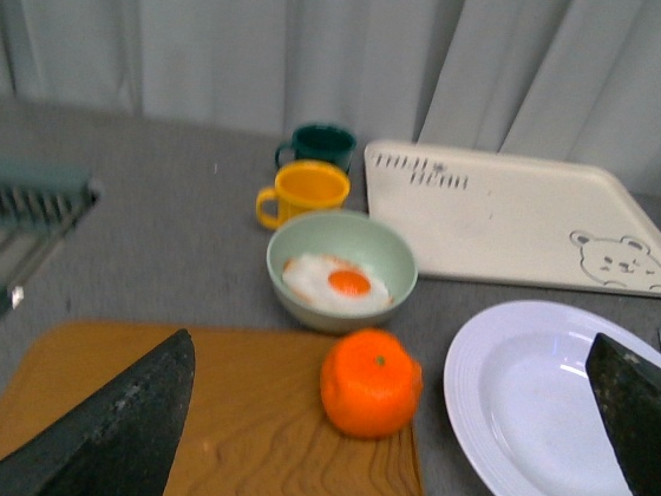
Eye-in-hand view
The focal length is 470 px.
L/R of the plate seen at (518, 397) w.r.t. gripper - right
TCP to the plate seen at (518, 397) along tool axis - 204 mm
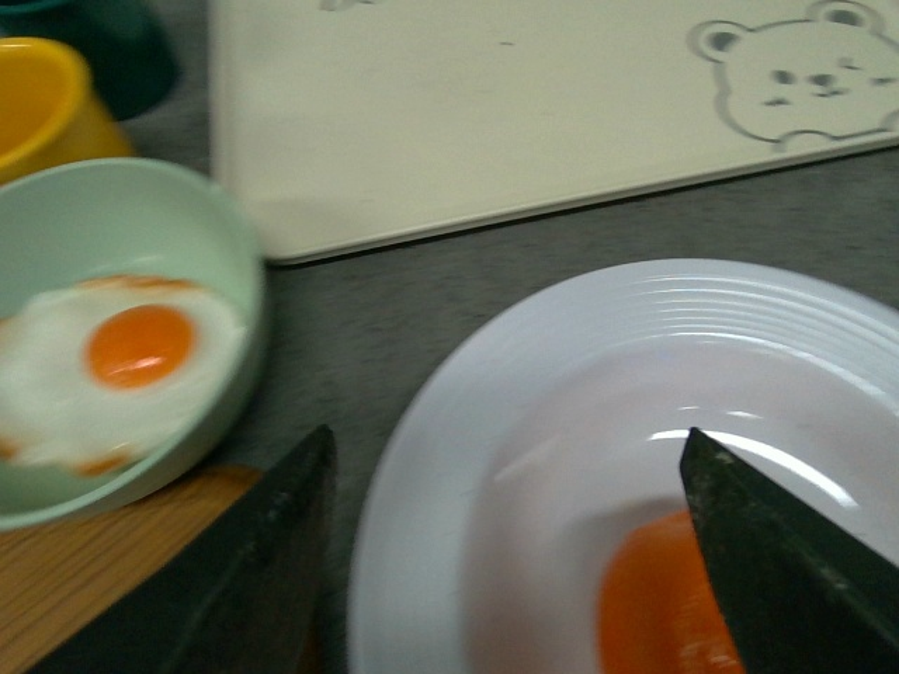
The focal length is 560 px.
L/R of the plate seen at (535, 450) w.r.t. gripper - right
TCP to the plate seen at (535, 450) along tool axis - 68 mm
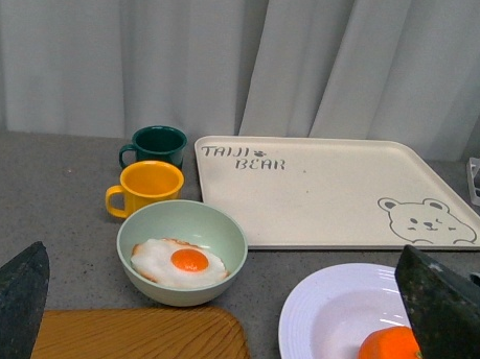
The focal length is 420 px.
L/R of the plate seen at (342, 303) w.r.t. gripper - right
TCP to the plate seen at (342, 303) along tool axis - 222 mm
